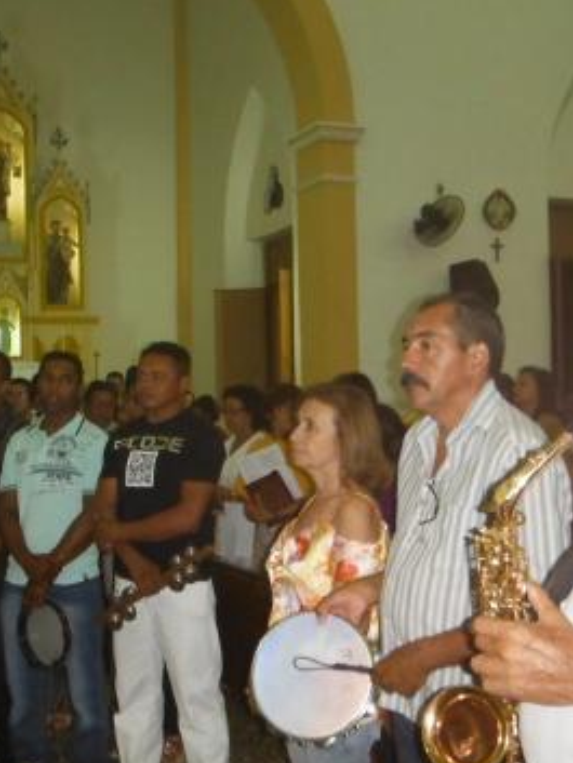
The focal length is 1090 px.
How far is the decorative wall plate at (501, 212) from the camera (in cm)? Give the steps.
Opposite edges: (499, 188), (499, 232)
Physical size ≈ 33.6 cm
Apparent size = 232 - 188 = 44 px
Distance = focal length × physical size / apparent size = 1090 × 33.6 / 44 = 832.4 cm
